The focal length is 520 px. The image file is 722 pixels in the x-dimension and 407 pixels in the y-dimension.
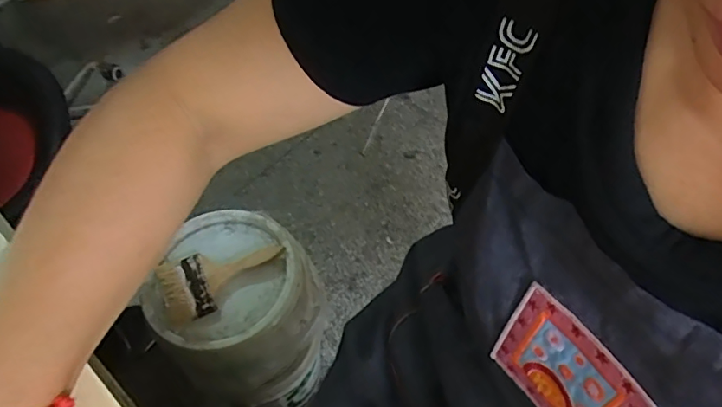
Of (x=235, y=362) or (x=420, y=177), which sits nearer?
(x=235, y=362)

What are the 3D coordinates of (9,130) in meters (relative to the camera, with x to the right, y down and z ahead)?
(-0.601, -0.125, 0.885)

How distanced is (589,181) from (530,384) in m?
0.151

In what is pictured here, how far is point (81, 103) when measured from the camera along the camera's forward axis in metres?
1.465

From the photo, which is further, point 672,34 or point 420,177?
point 420,177

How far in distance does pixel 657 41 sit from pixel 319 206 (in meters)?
1.332

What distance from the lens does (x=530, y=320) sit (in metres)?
0.294

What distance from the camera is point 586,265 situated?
249 mm

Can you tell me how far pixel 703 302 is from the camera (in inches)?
8.01

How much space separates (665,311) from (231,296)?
674mm

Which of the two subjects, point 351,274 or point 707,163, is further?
point 351,274

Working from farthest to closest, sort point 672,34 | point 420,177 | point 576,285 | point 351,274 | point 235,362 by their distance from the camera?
point 420,177 → point 351,274 → point 235,362 → point 576,285 → point 672,34

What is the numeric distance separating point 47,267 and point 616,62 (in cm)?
26.7

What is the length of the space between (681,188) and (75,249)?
273 mm

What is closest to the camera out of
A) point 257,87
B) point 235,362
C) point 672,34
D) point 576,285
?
point 672,34

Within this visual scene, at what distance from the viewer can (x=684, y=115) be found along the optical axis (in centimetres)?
19.4

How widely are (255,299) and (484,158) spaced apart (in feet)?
1.933

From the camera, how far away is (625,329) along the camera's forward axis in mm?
246

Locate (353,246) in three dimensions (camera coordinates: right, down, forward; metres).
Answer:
(-0.019, 0.113, 1.366)

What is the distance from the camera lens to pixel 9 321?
230 millimetres

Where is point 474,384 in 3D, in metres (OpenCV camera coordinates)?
(0.095, 0.151, 0.432)

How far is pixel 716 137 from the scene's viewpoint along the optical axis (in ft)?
0.620

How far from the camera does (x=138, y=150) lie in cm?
28.6
